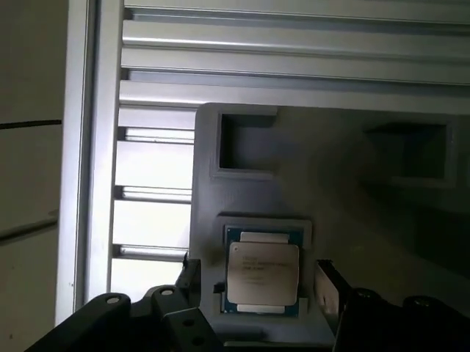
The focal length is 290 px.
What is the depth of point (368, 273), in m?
0.187
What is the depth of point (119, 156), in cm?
19.4
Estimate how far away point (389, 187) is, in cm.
18.6
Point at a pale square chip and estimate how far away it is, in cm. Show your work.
Location: (263, 269)
Endpoints: (228, 272), (298, 275)
Apparent size = √((298 − 228)² + (275 − 272)²) = 70 px
Physical size ≈ 4.2 cm
Depth = focal length × physical size ÷ apparent size = 290 × 4.2 ÷ 70 = 17.4 cm
